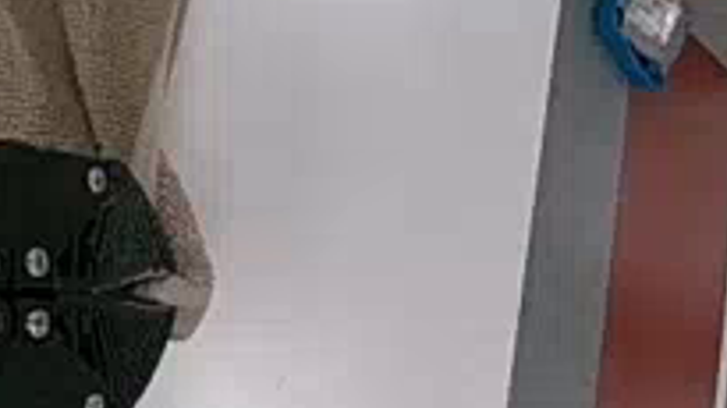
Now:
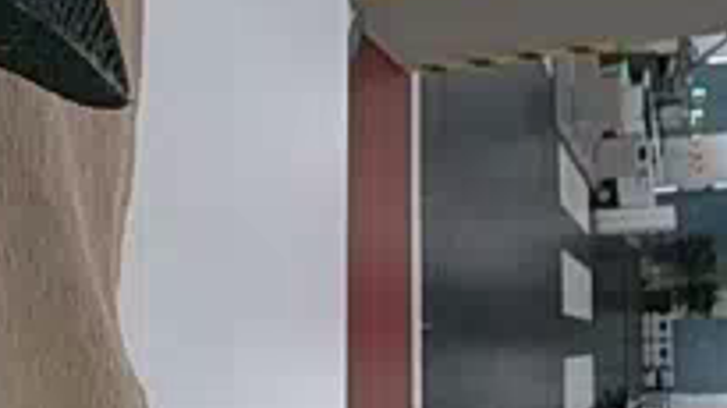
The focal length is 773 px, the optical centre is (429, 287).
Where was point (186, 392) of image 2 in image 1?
[272, 218]
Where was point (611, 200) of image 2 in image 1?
out of view
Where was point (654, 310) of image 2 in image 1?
out of view
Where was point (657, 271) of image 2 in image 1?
out of view
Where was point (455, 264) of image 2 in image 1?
out of view
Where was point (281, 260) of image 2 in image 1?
[439, 119]
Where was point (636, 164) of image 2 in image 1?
out of view
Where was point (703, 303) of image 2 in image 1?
out of view
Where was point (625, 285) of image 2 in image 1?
out of view
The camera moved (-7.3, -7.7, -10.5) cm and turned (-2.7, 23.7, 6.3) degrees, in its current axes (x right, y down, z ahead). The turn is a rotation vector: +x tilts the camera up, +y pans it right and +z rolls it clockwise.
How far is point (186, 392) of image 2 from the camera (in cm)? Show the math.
Same point in image 1: (272, 218)
Lens distortion: small
With the camera's turn undone = (272, 218) rotated by (2.7, -23.7, -6.3) degrees = (-129, 205)
Disparity in x = -129 − 186 = -315 px
Pixels from centre = -129 − 429 = -558 px
Depth = (focal length × move right − pixels from centre × move ahead) ÷ disparity = (773 × (-7.3) − (-558) × (-10.5)) ÷ (-315) = (-5642.9 − 5859) ÷ (-315) = -11501.9 ÷ (-315) = 36.5 cm
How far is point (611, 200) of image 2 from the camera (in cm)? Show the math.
Same point in image 1: out of view, so can't triangulate
Estimated depth ≈ 908.9 cm
